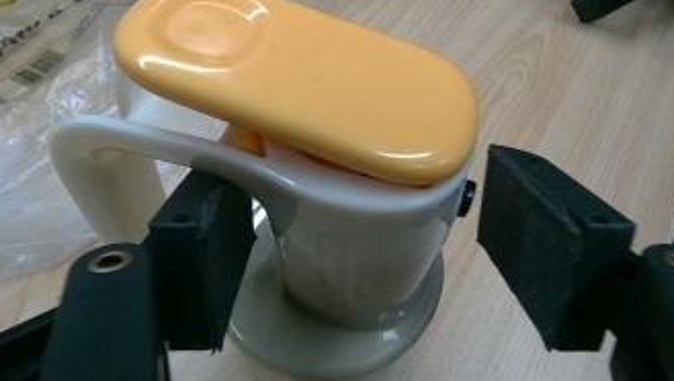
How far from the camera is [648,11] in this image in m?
0.36

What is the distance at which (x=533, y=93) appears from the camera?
11.93 inches

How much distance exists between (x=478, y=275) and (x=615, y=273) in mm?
156

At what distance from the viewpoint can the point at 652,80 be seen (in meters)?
0.32

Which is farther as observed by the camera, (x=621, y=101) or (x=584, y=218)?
(x=621, y=101)

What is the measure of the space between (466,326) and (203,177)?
0.544 ft

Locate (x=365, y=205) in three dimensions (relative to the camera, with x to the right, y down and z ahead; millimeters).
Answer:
(5, 3, 75)

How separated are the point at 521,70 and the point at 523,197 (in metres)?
0.26

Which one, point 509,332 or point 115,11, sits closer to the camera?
point 509,332

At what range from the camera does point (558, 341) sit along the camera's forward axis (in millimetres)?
80

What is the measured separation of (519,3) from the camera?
0.37 meters

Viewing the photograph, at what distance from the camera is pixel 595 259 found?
0.239 feet

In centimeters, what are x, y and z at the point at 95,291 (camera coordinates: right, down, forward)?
(-3.5, 1.4, 6.3)

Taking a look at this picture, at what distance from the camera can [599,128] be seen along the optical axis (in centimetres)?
28.6

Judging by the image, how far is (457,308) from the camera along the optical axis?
21.5cm

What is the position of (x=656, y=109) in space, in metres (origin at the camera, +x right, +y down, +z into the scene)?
(0.215, -0.055, 0.297)

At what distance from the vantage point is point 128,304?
0.200ft

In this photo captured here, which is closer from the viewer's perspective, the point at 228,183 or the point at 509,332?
the point at 228,183

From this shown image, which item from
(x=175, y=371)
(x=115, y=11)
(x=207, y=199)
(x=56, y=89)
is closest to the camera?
(x=207, y=199)

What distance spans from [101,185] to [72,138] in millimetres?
12

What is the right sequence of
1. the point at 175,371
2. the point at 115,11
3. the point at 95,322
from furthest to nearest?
the point at 115,11 → the point at 175,371 → the point at 95,322

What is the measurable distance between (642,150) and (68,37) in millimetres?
401

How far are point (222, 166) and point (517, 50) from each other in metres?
0.31
